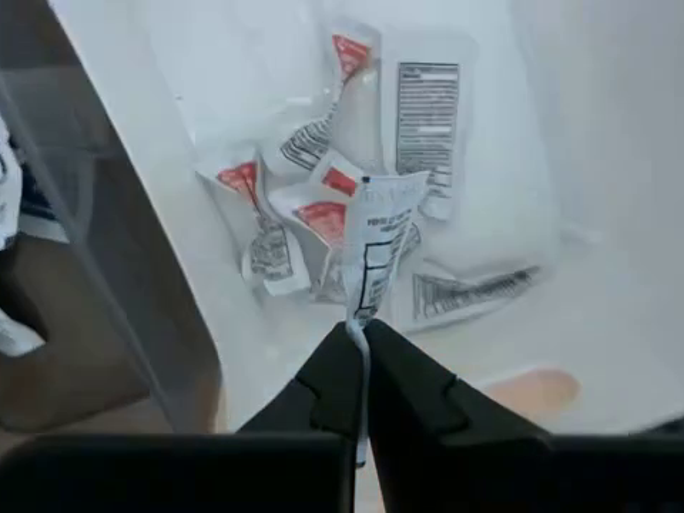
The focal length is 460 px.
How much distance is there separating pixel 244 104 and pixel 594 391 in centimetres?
14.3

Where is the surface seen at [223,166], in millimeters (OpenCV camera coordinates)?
(-44, -33, 166)

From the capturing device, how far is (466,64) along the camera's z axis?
0.166m

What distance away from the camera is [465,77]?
0.167 m

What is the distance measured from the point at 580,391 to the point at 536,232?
0.072 meters

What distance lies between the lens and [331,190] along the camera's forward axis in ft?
0.557

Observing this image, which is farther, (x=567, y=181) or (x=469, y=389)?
(x=567, y=181)

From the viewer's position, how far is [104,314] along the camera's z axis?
0.185 meters

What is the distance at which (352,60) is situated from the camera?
0.161 m

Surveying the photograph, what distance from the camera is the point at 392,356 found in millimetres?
83

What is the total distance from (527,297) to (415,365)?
12.1 centimetres

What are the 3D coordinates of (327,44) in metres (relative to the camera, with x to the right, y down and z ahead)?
(-0.005, -0.074, 0.162)

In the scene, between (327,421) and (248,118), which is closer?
(327,421)

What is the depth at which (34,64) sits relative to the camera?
0.500 feet

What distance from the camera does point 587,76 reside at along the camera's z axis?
0.158 metres

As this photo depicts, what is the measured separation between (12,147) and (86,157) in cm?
2.3
